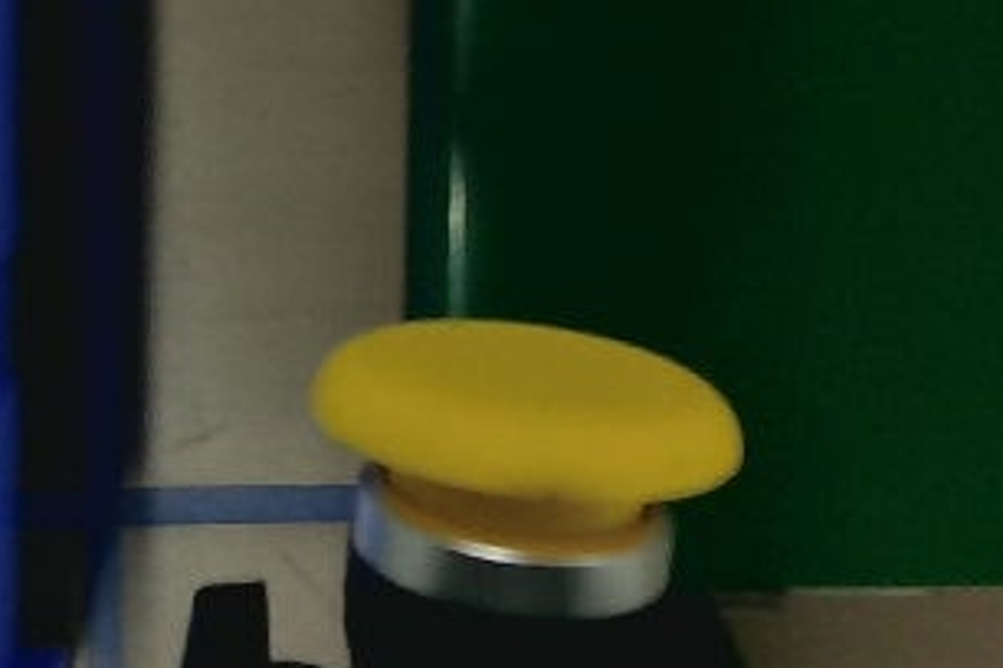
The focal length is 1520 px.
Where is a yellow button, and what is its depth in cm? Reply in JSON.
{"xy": [591, 427], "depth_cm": 13.8}
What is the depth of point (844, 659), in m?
0.395
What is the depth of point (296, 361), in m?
0.384
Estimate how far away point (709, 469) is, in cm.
14.4
